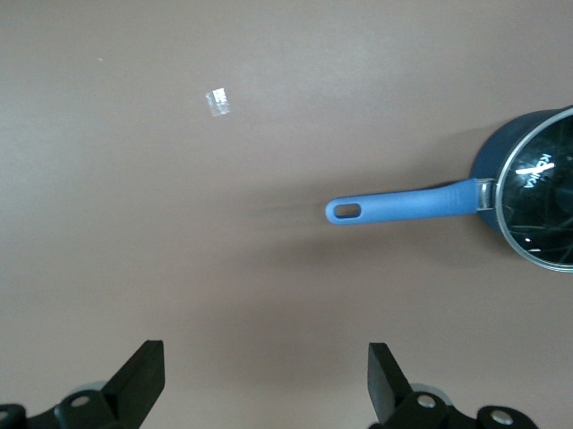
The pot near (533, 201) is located 13.7 inches from the end effector's fingertips.
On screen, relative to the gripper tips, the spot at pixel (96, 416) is lower.
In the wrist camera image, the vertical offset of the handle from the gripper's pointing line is 2.4 inches up.
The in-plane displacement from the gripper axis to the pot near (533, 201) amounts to 10.6 inches right and 2.4 inches up.
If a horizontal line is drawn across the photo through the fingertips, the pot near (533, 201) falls above it.
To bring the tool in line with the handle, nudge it right.
